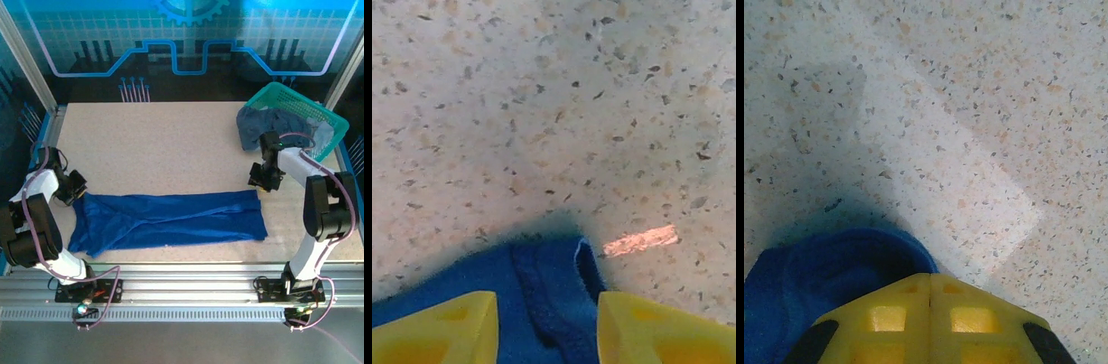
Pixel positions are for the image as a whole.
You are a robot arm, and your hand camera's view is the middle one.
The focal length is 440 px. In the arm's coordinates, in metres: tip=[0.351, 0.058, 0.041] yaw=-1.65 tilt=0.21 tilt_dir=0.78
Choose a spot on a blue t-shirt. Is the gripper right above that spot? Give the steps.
Blue t-shirt: at (539, 326)
Going straight down, the gripper lands at: (561, 252)
Error right in the picture ≈ -0.006 m
Error up in the picture ≈ -0.023 m
Picture right, in the arm's axes = (cos(yaw), sin(yaw)) = (cos(-1.65), sin(-1.65)) = (-0.079, -0.997)
Picture up, in the arm's axes = (-sin(yaw), cos(yaw)) = (0.997, -0.079)
Move = error right × picture right + error up × picture up = -0.006 × (-0.079, -0.997) + (-0.023) × (0.997, -0.079) = (-0.022, 0.008) m
New position = tip + move = (0.351, 0.058) + (-0.022, 0.008) = (0.329, 0.066) m
Distance to move = √((-0.022)² + 0.008²) = 0.023 m
Lined up (within 0.02 m)? 0.023 ≥ 0.02, so no
